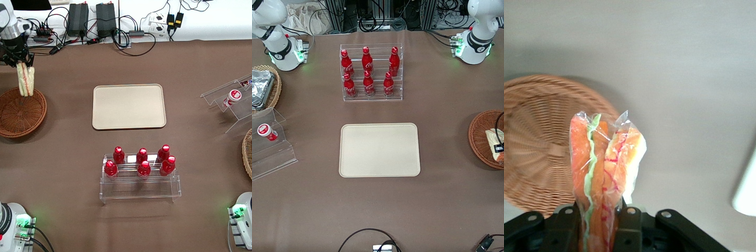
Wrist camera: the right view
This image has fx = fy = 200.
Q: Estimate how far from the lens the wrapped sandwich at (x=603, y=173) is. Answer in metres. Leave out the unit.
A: 0.126
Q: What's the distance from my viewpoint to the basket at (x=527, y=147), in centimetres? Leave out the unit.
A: 38.9
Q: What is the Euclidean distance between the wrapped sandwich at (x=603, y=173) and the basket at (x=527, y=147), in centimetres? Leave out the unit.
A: 32.3
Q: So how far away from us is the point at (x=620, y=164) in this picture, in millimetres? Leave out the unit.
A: 132
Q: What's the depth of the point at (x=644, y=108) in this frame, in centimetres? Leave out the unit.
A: 37.4
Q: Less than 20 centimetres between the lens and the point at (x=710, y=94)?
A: no
